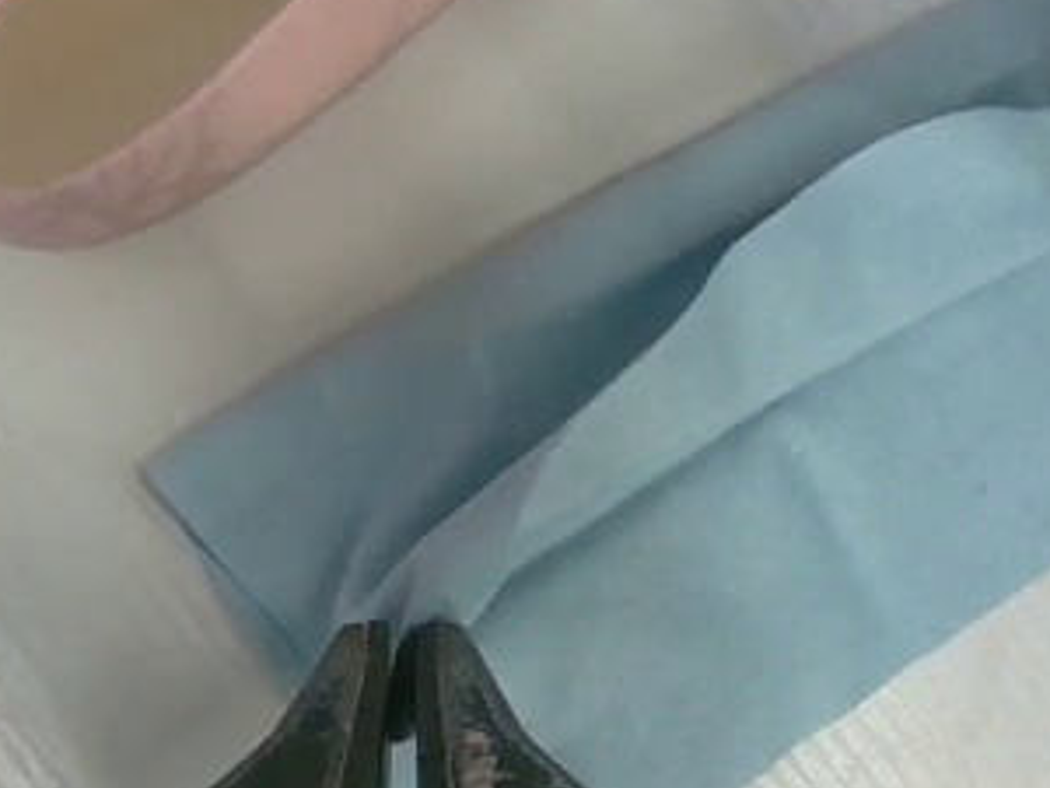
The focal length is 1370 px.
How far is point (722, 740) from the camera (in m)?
0.170
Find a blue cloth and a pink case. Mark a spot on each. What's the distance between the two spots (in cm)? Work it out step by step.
Blue cloth: at (736, 436), depth ≈ 17.3 cm
Pink case: at (215, 110), depth ≈ 11.7 cm
Gap across the image ≈ 6.3 cm
Depth gap = 17.3 - 11.7 = 5.6 cm
Total distance = sqrt(gap across the image^2 + depth gap^2) = sqrt(6.3^2 + 5.6^2) = 8.4 cm
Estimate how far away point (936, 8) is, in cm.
18.5
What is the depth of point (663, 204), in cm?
17.6
